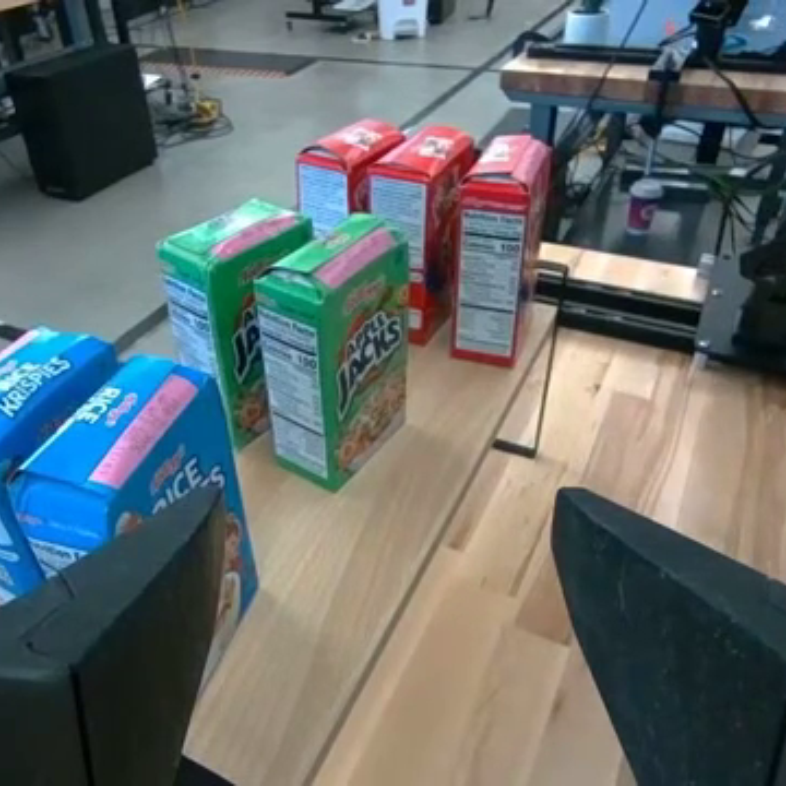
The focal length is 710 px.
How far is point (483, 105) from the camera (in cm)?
413.9
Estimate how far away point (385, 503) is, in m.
0.371
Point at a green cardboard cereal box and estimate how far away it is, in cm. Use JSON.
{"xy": [215, 258], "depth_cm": 34.0}
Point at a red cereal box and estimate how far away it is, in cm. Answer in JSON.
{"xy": [507, 182], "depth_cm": 38.8}
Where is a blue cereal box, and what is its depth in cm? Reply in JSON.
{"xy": [138, 448], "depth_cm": 22.9}
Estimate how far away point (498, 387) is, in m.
0.445
